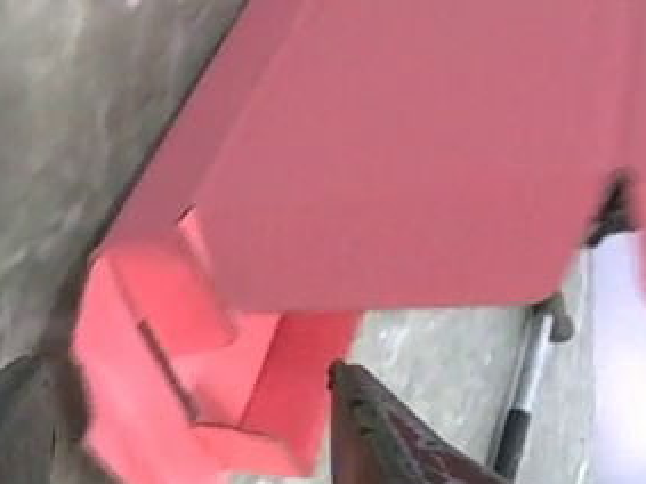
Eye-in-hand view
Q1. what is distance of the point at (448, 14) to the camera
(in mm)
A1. 224mm.

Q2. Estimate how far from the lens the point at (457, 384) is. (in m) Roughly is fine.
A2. 0.45m.

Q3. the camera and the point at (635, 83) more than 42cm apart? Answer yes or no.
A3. No.

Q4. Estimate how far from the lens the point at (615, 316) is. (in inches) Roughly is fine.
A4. 31in.

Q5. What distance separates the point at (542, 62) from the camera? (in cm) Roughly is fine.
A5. 20cm.

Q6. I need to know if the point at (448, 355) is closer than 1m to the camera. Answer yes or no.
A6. Yes.

